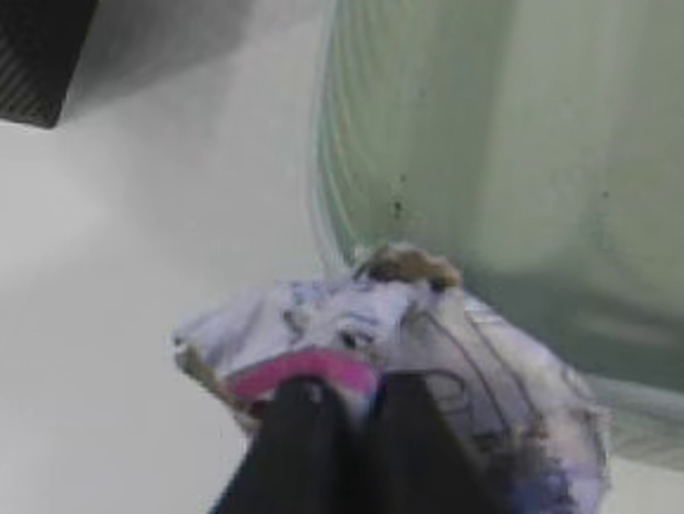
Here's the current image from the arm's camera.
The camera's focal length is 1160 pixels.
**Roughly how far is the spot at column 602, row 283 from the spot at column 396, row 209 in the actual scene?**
About 5.7 cm.

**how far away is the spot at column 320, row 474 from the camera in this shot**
About 9.6 cm.

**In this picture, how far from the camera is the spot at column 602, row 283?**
About 30.2 cm.

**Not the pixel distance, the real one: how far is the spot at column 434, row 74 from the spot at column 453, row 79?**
About 0.6 cm.

